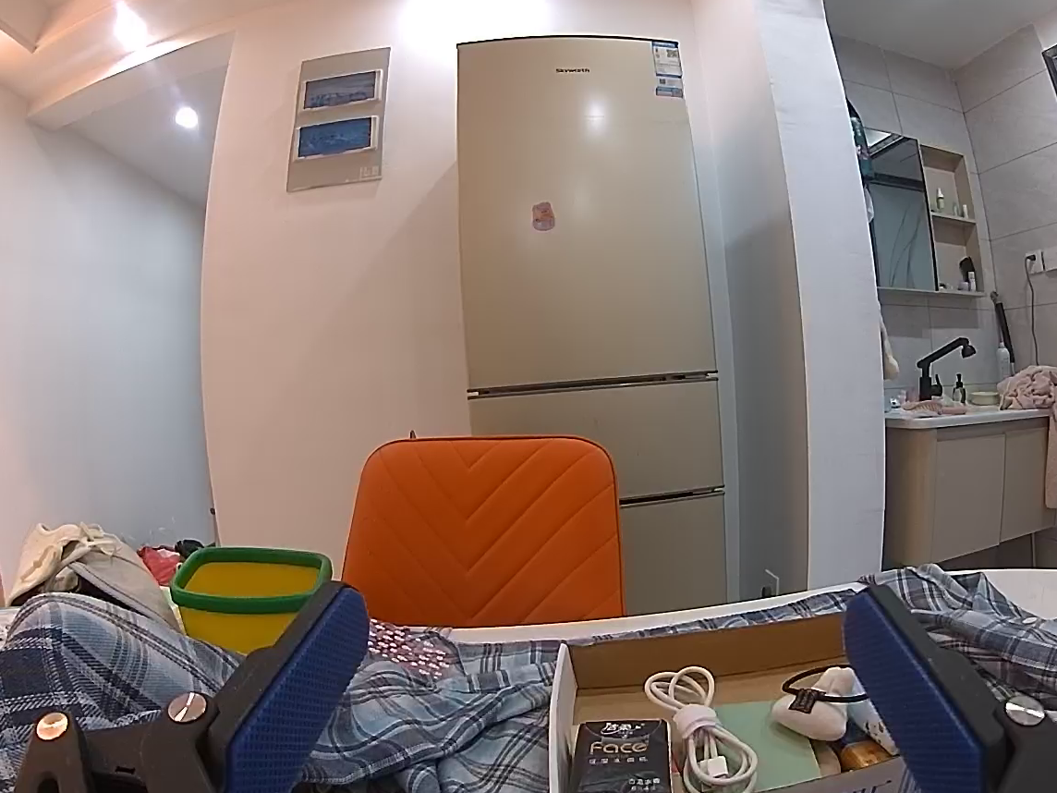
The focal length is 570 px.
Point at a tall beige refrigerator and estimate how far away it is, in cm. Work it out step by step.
Position in the image: (581, 212)
Edge pixels: (466, 332), (710, 317)
Size in the image = sqrt((710 - 466)^2 + (332 - 317)^2) = 244 px
Real size ≈ 50.5 cm
Depth = focal length * real size / size in the image = 570 * 50.5 / 244 = 118.0 cm
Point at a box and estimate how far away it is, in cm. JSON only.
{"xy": [596, 683], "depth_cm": 38.7}
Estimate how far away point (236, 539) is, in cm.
151.4
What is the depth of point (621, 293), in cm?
114.0
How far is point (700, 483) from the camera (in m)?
1.181
